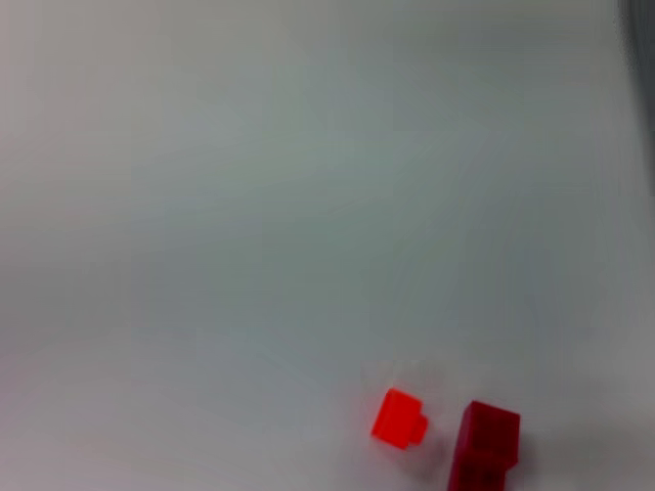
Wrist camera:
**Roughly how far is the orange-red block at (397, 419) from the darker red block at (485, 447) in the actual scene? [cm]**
The distance is about 2.9 centimetres.

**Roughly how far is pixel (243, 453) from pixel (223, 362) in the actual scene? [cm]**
The distance is about 3.0 centimetres.

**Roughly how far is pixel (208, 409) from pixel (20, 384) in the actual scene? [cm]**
The distance is about 6.1 centimetres.

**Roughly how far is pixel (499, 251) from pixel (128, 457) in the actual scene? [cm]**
The distance is about 14.3 centimetres.

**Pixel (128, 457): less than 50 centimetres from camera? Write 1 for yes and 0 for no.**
1

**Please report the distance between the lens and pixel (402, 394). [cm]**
20.2 centimetres or so.

